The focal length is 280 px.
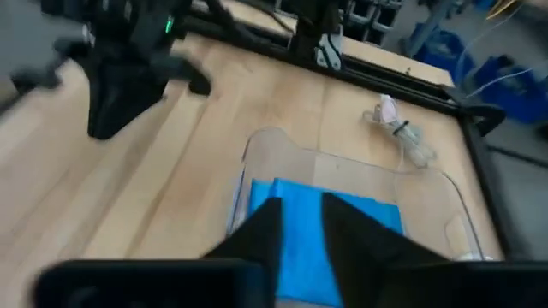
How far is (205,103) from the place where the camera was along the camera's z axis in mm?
452

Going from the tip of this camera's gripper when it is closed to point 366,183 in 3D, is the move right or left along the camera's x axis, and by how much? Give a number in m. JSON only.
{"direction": "right", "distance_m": 0.127}

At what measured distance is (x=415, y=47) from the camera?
7.492 ft

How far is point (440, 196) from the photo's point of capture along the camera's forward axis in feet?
1.447

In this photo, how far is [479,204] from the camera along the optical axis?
44.8 centimetres

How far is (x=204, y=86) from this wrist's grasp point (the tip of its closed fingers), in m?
0.194

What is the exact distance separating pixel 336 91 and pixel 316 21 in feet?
0.432

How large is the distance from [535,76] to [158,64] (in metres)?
2.771

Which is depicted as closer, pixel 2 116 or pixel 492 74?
pixel 2 116

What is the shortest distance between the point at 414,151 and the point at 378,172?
3.40 inches

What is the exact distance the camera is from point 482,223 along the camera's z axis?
426 mm

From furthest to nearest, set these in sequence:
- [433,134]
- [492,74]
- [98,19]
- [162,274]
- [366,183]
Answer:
[492,74] → [433,134] → [366,183] → [98,19] → [162,274]

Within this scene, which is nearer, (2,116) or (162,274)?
(162,274)

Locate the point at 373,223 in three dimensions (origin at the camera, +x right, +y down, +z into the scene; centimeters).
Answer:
(2.7, 1.9, 7.9)

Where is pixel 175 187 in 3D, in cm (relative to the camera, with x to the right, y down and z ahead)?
(-12.8, 4.1, 35.4)

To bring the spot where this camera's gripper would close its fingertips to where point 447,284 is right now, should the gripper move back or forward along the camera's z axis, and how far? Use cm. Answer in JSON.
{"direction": "back", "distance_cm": 6.9}

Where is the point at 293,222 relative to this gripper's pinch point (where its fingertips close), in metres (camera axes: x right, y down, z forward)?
(0.009, 0.059, 0.219)

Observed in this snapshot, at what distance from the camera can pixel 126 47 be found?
25.1 centimetres

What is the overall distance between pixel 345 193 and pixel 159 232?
234mm

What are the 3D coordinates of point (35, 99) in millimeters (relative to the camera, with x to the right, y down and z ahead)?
(-336, -78, 385)

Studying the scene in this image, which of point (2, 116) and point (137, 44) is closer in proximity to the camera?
point (137, 44)

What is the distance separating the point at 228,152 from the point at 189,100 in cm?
11.8

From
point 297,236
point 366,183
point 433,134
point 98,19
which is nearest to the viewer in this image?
point 98,19

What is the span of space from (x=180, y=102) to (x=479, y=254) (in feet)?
1.630

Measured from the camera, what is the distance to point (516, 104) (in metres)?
2.061

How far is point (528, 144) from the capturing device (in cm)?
207.8

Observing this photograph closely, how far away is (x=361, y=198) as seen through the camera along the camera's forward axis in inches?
14.31
